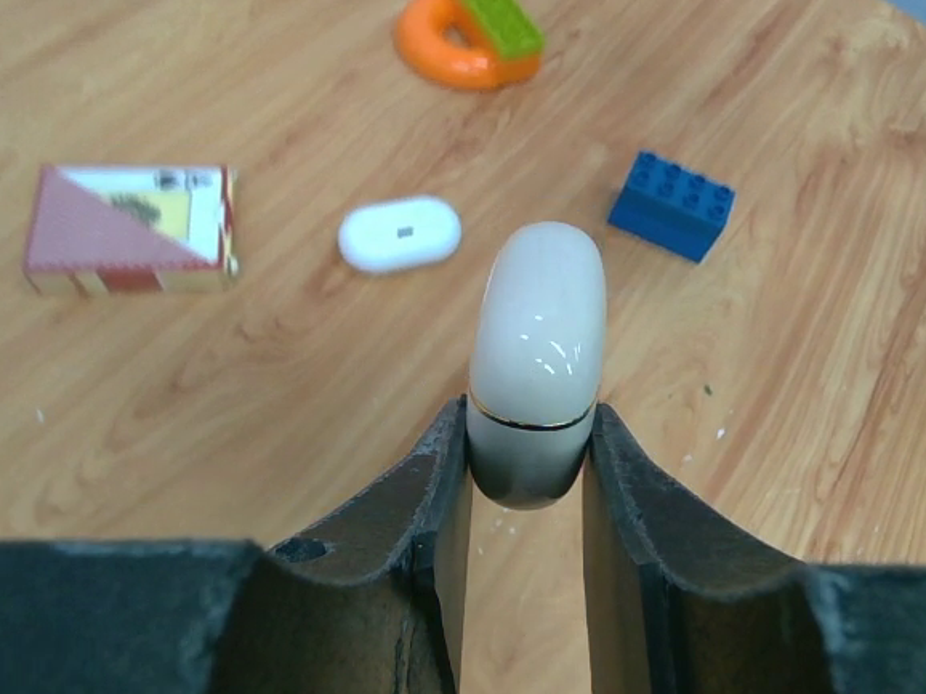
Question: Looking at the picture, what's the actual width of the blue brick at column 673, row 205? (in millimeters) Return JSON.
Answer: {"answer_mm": 64}

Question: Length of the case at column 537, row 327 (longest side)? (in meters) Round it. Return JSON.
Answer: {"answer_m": 0.05}

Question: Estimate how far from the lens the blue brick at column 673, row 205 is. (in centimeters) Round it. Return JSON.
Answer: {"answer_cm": 40}

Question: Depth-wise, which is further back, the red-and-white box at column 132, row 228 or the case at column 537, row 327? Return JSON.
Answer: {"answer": "red-and-white box"}

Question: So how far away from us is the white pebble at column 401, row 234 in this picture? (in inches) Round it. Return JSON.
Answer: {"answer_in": 15}

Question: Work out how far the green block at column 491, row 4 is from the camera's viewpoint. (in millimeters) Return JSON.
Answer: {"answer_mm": 464}

